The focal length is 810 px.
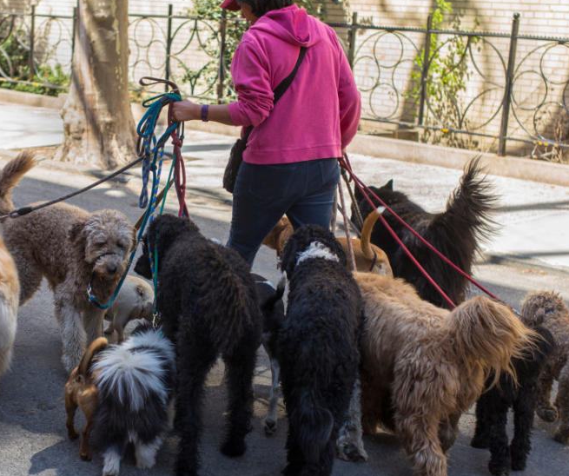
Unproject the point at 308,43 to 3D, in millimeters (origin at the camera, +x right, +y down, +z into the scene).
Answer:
(127, -1019, 4265)

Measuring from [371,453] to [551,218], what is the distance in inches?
244

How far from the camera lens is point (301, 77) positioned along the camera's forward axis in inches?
169

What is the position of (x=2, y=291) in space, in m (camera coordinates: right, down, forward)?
(-1.48, 0.28, 4.21)

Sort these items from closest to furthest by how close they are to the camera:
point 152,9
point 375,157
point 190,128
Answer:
point 375,157 → point 190,128 → point 152,9

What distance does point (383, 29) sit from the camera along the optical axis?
43.2 ft

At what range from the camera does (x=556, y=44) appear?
13.4 m

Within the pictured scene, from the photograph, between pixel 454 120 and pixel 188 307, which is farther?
pixel 454 120

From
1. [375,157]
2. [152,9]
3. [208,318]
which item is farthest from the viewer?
[152,9]

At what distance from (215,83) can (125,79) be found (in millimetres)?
5261

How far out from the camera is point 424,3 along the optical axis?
15158mm

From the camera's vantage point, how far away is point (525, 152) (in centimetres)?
1378

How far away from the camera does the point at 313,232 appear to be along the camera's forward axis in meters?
4.18

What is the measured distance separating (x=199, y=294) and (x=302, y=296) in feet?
1.61

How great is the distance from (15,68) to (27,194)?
11.8 metres

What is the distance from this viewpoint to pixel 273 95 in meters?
4.20

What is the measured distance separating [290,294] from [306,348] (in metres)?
0.43

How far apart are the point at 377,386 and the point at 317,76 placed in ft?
5.45

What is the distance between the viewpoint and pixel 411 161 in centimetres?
1288

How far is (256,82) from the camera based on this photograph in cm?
411

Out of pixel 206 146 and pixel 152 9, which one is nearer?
pixel 206 146

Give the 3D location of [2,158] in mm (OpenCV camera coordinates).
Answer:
(-4196, -1182, 11927)

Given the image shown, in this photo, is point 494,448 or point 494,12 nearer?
point 494,448
